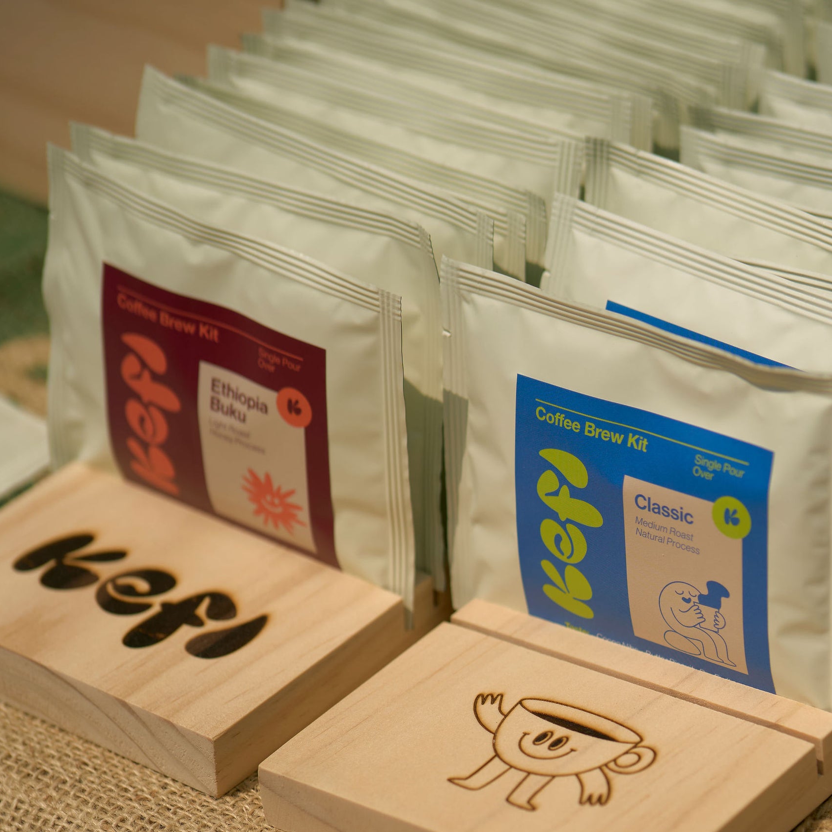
<question>the depth at the classic packet label located at <644, 529>? A rough figure will do.</question>
<answer>Approximately 0.55 meters.</answer>
<question>From where this photo was taken, how far away is pixel <578, 716>? A rough figure will do.</question>
<answer>Approximately 0.55 meters.</answer>
<question>From where this photo was taken, how far away is the white foil coffee pouch located at <653, 487>? A rough figure will do.</question>
<answer>Approximately 0.54 meters.</answer>
<question>Pixel <432, 130> is how far from the camera? A rough figure will do.</question>
<answer>Approximately 0.64 meters.</answer>
<question>I need to know which of pixel <226, 560> and pixel <807, 644> is farther from the camera.</question>
<answer>Pixel <226, 560>.</answer>
<question>Work out how far pixel <432, 130> is from the classic packet label located at <644, 529>. A rough figure will do.</question>
<answer>Approximately 0.17 meters.</answer>
<question>Please estimate how far the white foil coffee pouch located at <653, 487> lies from pixel <578, 716>. A rough figure will do.</question>
<answer>Approximately 0.06 meters.</answer>
